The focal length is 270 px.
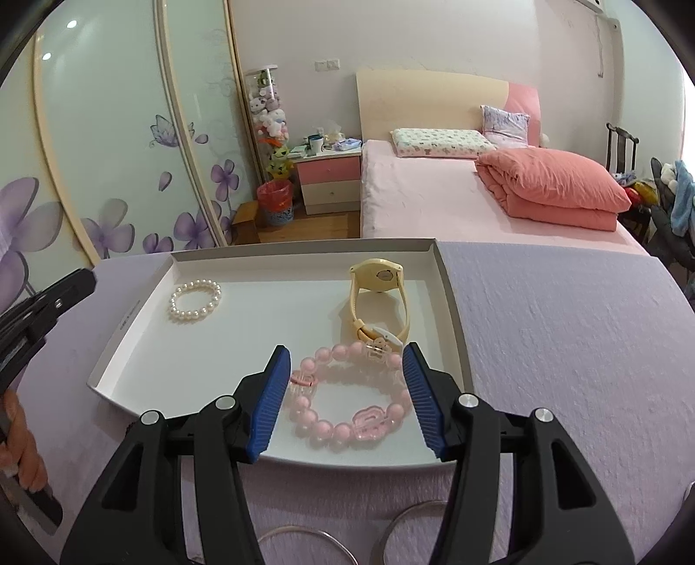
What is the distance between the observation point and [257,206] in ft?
5.681

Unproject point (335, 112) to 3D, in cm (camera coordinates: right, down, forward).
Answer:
(-8.2, -129.2, 174.6)

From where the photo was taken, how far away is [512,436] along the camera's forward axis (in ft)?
0.200

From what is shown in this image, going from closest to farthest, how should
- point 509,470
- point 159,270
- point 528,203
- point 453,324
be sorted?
point 509,470, point 453,324, point 159,270, point 528,203

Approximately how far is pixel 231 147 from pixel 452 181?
1.475 m

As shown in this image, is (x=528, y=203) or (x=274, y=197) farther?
(x=274, y=197)

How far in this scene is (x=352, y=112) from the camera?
5.704ft

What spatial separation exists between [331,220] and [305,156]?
0.497 m

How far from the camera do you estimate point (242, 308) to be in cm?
25.8

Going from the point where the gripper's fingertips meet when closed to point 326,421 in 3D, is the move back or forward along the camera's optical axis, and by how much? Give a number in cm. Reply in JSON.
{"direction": "forward", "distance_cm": 2.9}

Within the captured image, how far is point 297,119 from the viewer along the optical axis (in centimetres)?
178.8

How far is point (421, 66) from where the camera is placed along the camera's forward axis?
1.440 m

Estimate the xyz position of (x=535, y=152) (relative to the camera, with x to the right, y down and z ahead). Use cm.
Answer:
(85.3, -58.7, 88.2)

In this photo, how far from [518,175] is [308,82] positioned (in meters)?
1.644

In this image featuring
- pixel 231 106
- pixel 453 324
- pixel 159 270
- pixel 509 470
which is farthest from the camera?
pixel 231 106

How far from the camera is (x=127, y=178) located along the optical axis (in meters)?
0.785

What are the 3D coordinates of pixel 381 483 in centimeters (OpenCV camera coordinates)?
(2.2, 12.5, 13.1)

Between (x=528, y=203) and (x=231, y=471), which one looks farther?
(x=528, y=203)

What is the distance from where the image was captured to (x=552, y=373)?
16.4 cm

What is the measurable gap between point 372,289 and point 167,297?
252 mm

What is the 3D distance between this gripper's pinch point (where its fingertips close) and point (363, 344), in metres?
0.062

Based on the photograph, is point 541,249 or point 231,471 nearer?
point 231,471

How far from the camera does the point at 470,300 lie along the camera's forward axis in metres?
0.237

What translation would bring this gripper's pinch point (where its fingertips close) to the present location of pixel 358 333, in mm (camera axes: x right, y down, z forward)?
(7, 2, 71)

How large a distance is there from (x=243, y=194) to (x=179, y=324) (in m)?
1.827

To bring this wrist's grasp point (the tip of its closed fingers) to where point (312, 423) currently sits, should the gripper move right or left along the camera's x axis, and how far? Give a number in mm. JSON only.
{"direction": "left", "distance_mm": 23}

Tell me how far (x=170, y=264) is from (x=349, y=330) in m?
0.254
